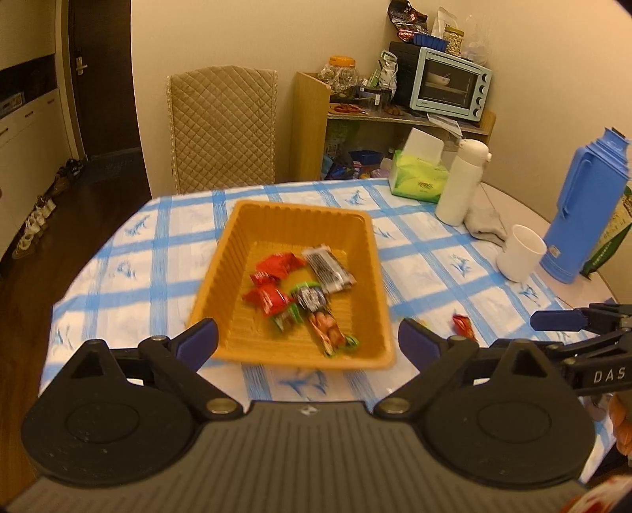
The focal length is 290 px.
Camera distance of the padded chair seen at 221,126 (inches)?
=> Somewhere near 41.3 in.
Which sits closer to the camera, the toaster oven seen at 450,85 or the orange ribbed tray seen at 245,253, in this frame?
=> The orange ribbed tray.
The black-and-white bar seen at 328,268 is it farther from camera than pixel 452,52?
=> No.
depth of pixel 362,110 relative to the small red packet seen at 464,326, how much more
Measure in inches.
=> Around 27.2 in, I think.
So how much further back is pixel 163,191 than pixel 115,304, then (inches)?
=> Approximately 39.3 in.
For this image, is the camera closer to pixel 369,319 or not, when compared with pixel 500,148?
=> Yes.
